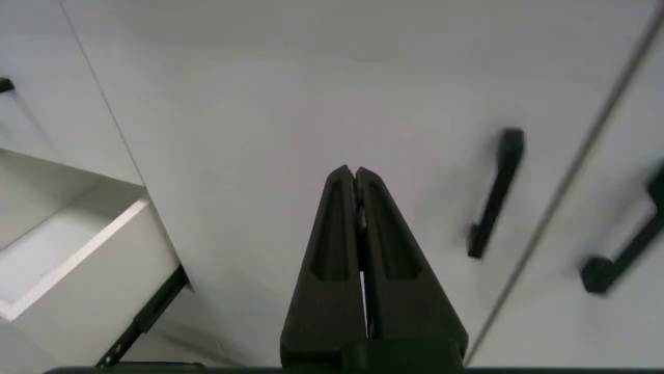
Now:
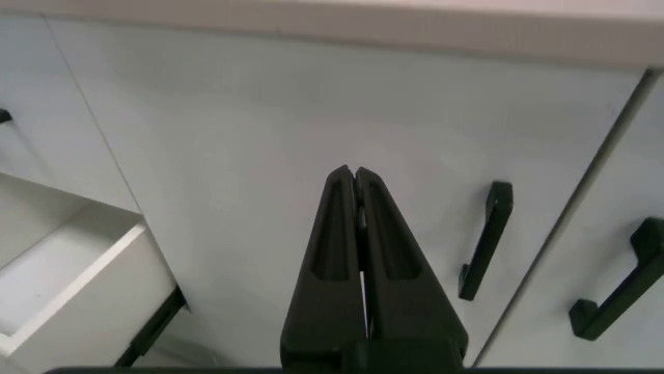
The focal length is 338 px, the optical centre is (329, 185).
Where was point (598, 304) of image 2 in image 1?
[612, 261]
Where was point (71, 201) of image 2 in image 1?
[73, 183]
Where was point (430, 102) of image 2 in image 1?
[439, 42]
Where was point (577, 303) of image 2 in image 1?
[590, 263]
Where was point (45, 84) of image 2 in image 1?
[45, 47]
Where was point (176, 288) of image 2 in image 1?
[179, 266]
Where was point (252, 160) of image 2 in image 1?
[256, 119]
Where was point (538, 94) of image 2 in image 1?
[553, 26]
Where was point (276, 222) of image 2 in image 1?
[280, 187]
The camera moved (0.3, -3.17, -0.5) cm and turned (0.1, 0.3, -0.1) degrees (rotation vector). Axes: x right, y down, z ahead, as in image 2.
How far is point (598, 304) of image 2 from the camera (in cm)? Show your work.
In image 1: (612, 261)
Lens distortion: small
Corrected for the turn = (612, 261) rotated by (-0.1, -0.3, 0.1) degrees = (609, 262)
Shift in y = 262 - 304 = -42 px
Pixels from centre = 262 - 185 = 77 px
Depth = (focal length · move down - pixels from centre · move ahead) / shift = (338 · (-3.17) - 77 · (-0.5)) / (-42) = (-1071.46 - (-38.5)) / (-42) = -1032.96 / (-42) = 24.6 cm
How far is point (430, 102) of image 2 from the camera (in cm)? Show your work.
In image 1: (439, 42)
Lens distortion: small
Corrected for the turn = (439, 42) rotated by (-0.1, -0.3, 0.1) degrees = (437, 43)
Shift in y = 43 - 102 = -59 px
Pixels from centre = 43 - 185 = -142 px
Depth = (focal length · move down - pixels from centre · move ahead) / shift = (338 · (-3.17) - (-142) · (-0.5)) / (-59) = (-1071.46 - 71) / (-59) = -1142.46 / (-59) = 19.4 cm
